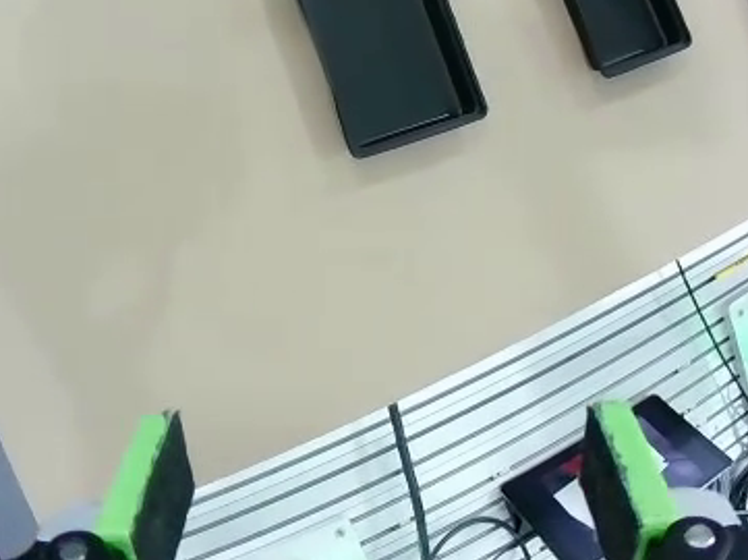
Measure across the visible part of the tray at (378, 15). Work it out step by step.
Real span ≈ 13.1 cm
Edge pixels: (322, 60), (453, 15)
Apparent span = sqrt((453 - 322)^2 + (60 - 15)^2) = 139 px
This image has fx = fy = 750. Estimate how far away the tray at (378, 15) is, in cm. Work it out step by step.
Depth = focal length * real span / apparent span = 750 * 13.1 / 139 = 70.7 cm
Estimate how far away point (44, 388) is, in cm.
55.2
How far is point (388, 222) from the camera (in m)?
0.665
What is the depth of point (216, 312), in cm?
60.7
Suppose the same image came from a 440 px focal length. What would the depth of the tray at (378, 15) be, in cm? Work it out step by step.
Depth = focal length * real span / apparent span = 440 * 13.1 / 139 = 41.5 cm
